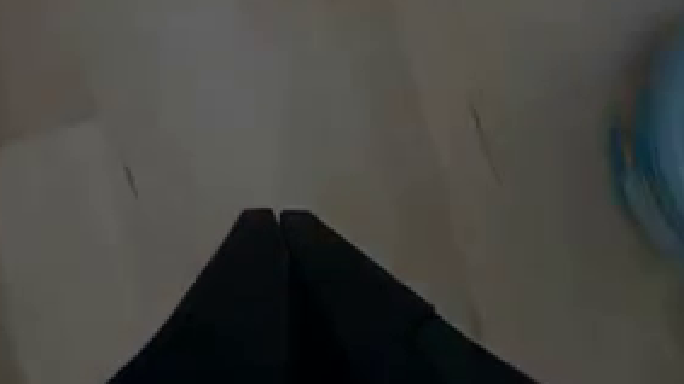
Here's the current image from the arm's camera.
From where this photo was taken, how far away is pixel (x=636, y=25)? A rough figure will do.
Pixel (x=636, y=25) sits about 9 inches away.
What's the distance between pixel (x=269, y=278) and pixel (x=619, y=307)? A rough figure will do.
Approximately 7 inches.
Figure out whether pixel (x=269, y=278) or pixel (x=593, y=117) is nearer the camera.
Pixel (x=269, y=278) sits closer.
